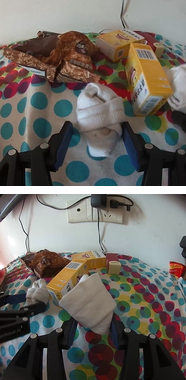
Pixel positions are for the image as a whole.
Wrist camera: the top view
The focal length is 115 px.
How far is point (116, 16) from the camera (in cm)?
22.5
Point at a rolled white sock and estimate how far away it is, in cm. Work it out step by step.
Position in the image: (98, 111)
Endpoints: (77, 120), (125, 118)
Span in pixels = sqrt((125 - 77)**2 + (120 - 118)**2) = 48 px
True span ~ 4.6 cm
Depth = focal length * true span / span in pixels = 115 * 4.6 / 48 = 11.0 cm
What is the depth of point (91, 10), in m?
0.21
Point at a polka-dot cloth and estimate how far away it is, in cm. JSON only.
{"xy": [33, 122], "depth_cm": 11.3}
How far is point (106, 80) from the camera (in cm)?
16.9
